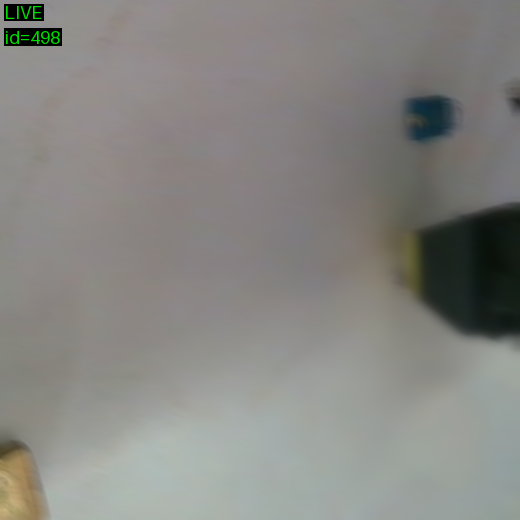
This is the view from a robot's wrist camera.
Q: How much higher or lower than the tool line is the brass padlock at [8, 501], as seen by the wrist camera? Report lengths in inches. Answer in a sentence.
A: In the gripper's frame, the brass padlock at [8, 501] sits relative to its pointing line, up or down, at 4.6 inches down.
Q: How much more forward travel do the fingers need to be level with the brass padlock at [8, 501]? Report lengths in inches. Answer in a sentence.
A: Along where the gripper points, the separation between its tips and the brass padlock at [8, 501] is 3.1 inches.
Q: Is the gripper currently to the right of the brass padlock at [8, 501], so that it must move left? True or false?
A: true
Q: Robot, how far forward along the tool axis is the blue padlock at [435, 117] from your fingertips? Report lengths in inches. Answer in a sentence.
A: The fingertips would come level with the blue padlock at [435, 117] after a forward move of 10.9 inches.
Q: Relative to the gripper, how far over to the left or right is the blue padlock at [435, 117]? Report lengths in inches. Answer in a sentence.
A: Taken left-right from the claw, the blue padlock at [435, 117] is located 3.7 inches right.
